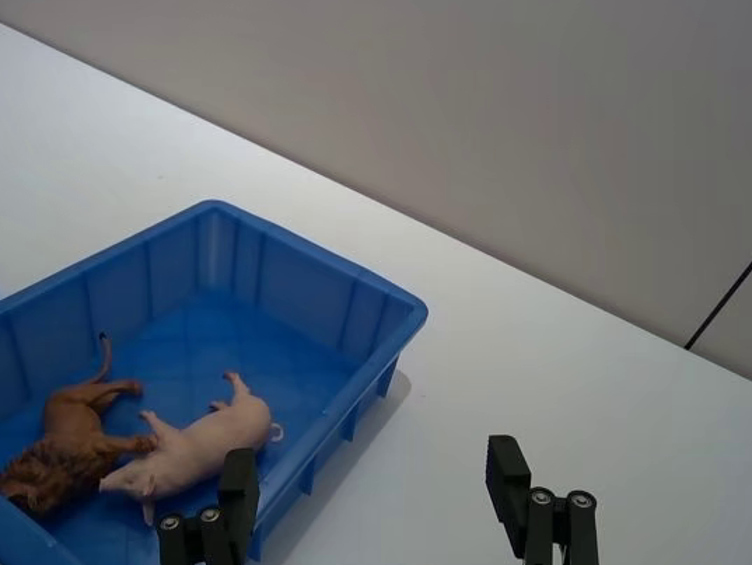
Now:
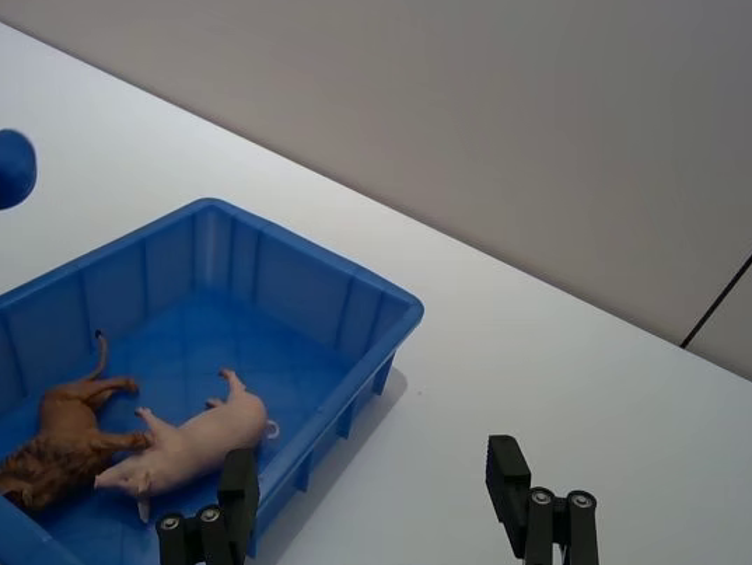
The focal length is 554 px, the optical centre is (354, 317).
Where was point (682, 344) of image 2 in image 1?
[686, 345]
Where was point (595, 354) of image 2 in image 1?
[599, 355]
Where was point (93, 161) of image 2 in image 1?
[96, 163]
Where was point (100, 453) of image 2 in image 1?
[104, 456]
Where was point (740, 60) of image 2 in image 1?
[744, 61]
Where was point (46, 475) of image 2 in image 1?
[51, 479]
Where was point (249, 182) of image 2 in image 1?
[252, 184]
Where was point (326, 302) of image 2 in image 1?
[330, 304]
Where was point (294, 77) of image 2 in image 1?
[297, 79]
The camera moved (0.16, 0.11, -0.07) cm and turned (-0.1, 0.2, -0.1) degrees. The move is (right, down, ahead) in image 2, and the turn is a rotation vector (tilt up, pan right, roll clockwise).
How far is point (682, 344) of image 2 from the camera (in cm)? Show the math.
In image 1: (686, 345)
Lens distortion: small
Corrected for the turn = (686, 345) rotated by (0.1, -0.2, 0.1) degrees = (683, 345)
Shift in x = 683 - 682 = 1 px, too small to triangulate
Depth ≈ 51.1 cm
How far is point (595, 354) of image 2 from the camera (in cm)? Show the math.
In image 1: (599, 355)
Lens distortion: small
Corrected for the turn = (599, 355) rotated by (0.1, -0.2, 0.1) degrees = (597, 354)
Shift in x = 597 - 595 = 2 px, too small to triangulate
Depth ≈ 46.7 cm
